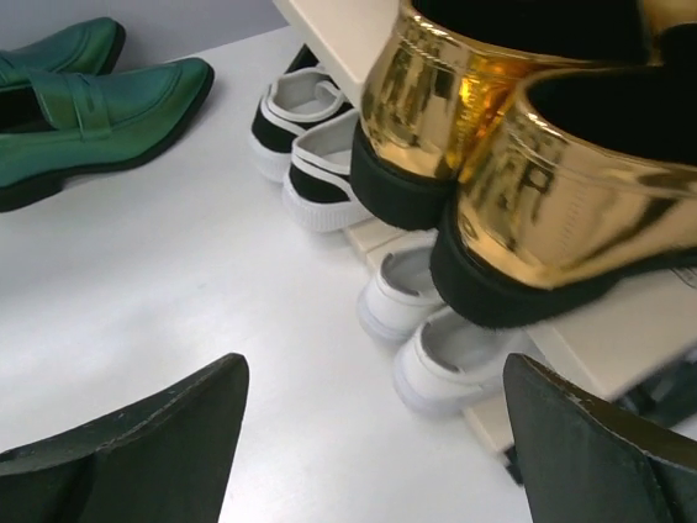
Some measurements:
- lens-to-chunky white sneaker at (x=400, y=296) distance (meters): 0.38
- fingertips to the sole at (x=405, y=200) (meters): 0.11
- gripper tip distance to the black-and-white sneaker at (x=320, y=200) (meters): 0.33
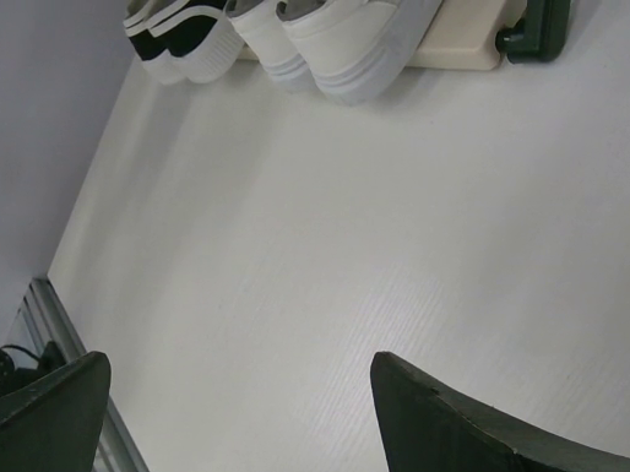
- lens-to-chunky white sneaker at (x=356, y=43) distance (meters): 0.31
- fingertips to the sole at (x=367, y=79) (meters): 0.26
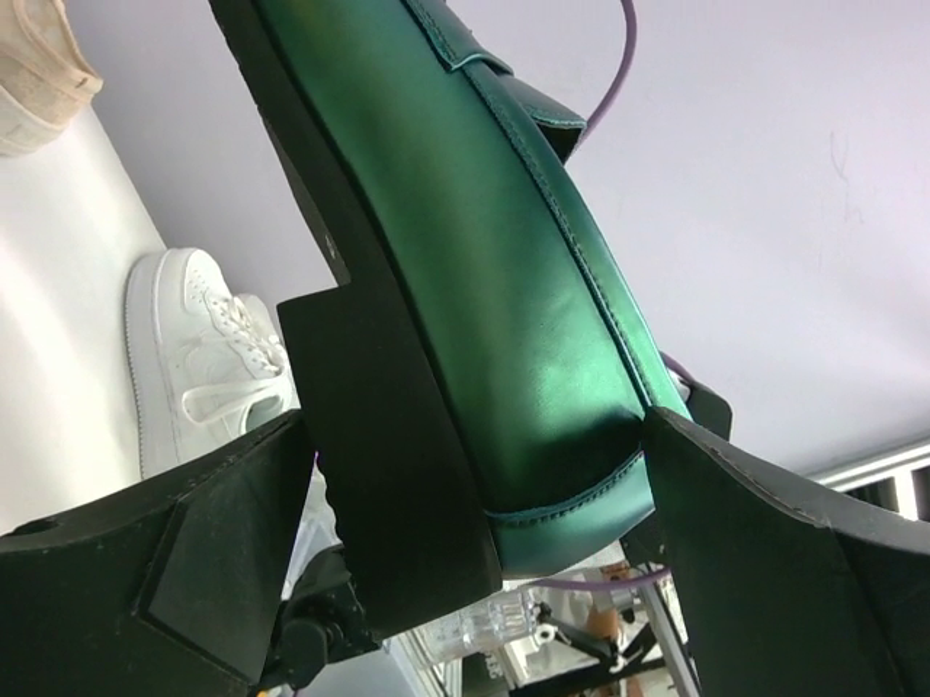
- lens-to-sole at (x=411, y=522) distance (meters): 0.13
- fingertips to the chunky white sneaker at (x=211, y=378) (meters): 0.39
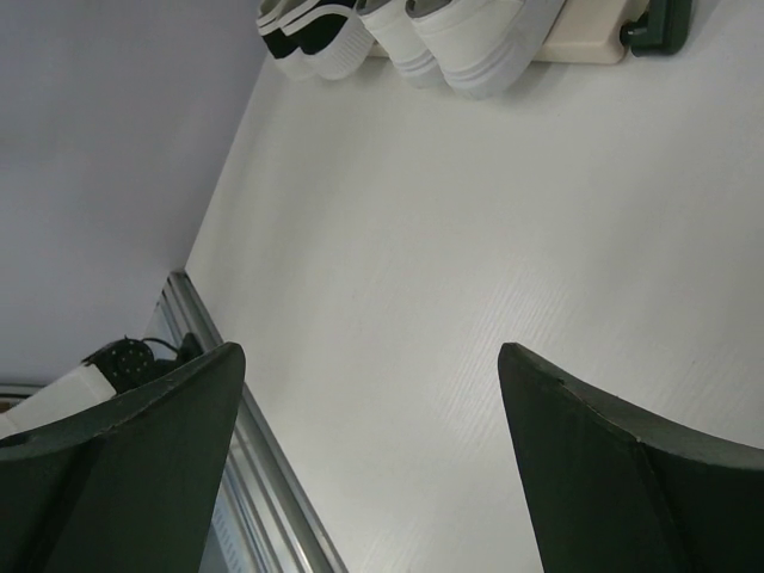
- lens-to-sole at (x=484, y=80) distance (meters): 0.33
- fingertips to the chunky white sneaker at (x=484, y=42) (meters): 0.26
